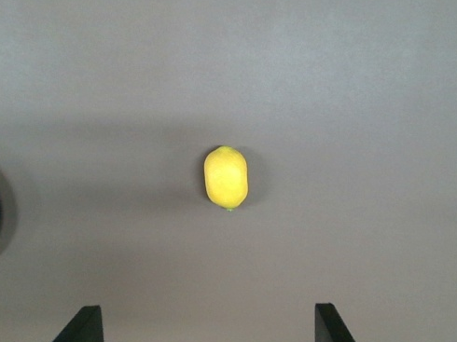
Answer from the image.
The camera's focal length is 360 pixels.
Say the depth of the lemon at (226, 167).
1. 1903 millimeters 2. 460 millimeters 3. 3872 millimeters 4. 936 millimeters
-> 2. 460 millimeters
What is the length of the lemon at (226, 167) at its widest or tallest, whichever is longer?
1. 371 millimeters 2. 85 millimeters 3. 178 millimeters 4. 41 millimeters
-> 2. 85 millimeters
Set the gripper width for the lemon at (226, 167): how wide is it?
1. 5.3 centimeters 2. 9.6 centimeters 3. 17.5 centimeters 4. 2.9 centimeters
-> 1. 5.3 centimeters
